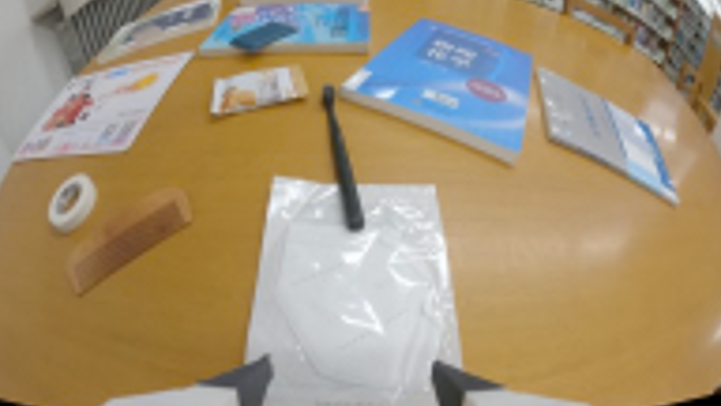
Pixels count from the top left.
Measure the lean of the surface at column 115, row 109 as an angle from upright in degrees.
90 degrees.

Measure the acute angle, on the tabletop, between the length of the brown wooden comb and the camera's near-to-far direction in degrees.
46 degrees.

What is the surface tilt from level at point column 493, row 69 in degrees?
1 degree.

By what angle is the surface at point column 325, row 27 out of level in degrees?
1 degree.

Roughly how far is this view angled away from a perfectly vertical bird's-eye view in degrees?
37 degrees.

